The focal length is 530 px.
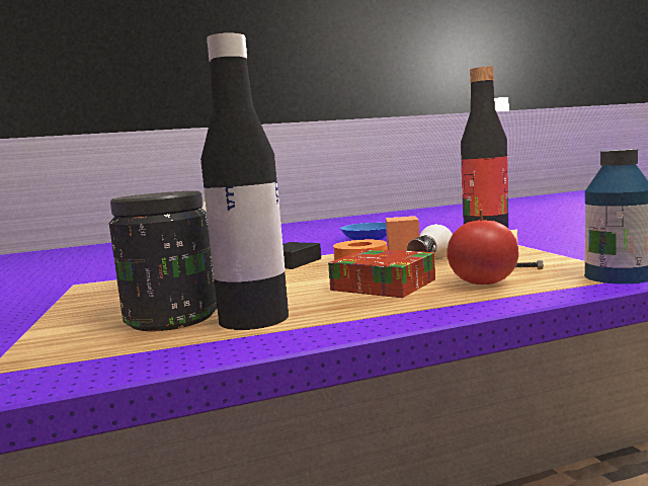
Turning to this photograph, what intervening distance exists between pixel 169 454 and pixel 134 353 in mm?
827

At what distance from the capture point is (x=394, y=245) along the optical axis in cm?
71.0

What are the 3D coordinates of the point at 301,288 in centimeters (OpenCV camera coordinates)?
(-2.4, 4.7, 55.2)

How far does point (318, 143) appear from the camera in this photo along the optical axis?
44.12 inches

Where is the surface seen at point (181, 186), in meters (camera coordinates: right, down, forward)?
(-0.281, -0.111, 1.050)

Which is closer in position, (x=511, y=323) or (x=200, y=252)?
(x=511, y=323)

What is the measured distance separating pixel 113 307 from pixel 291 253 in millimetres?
211

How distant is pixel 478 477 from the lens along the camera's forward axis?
1.363m

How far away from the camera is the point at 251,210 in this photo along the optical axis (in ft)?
1.356

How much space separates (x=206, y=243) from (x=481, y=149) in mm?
401

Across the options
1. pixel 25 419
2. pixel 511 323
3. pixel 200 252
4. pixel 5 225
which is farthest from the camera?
pixel 5 225

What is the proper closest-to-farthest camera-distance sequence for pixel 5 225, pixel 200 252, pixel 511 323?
pixel 511 323, pixel 200 252, pixel 5 225

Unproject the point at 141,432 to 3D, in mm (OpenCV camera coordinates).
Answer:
(-375, 390, 1090)

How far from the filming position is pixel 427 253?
0.532 meters

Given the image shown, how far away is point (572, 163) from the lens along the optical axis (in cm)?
132.1

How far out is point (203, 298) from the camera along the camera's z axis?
0.451 meters

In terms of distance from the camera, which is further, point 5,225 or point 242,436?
point 242,436

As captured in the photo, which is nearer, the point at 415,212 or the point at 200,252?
the point at 200,252

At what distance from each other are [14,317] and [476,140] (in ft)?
1.860

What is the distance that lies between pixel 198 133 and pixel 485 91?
580 mm

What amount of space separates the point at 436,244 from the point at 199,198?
0.286m

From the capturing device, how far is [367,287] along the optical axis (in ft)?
1.656

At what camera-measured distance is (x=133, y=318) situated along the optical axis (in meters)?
0.439
